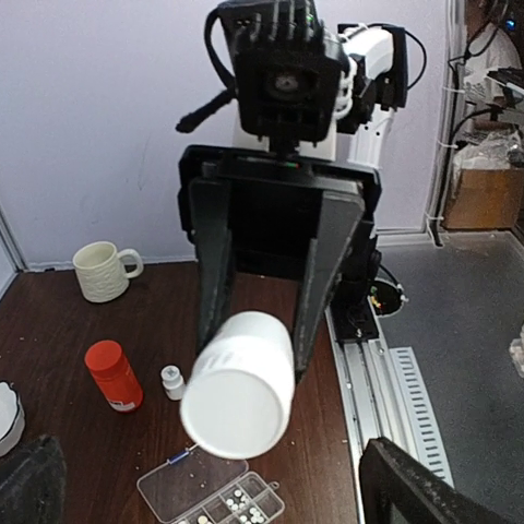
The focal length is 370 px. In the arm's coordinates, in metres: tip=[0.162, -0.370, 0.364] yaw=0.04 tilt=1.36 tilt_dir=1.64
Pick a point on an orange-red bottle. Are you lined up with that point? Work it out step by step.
Orange-red bottle: pixel (108, 366)
Going straight down, the gripper lands at: (214, 463)
Gap right in the image ≈ -0.170 m
Gap up in the image ≈ 0.242 m
Image right, in the arm's axes = (cos(yaw), sin(yaw)) = (cos(0.04), sin(0.04)) = (0.999, 0.040)
Image up, in the arm's axes = (-sin(yaw), cos(yaw)) = (-0.040, 0.999)
Move = gap right × image right + gap up × image up = -0.170 × (0.999, 0.040) + 0.242 × (-0.040, 0.999) = (-0.180, 0.235) m
Goal = tip + move = (0.162, -0.370) + (-0.180, 0.235) = (-0.018, -0.135) m
Length of the move = √((-0.180)² + 0.235²) = 0.296 m
Lined up (within 0.02 m)? 0.296 ≥ 0.02, so no
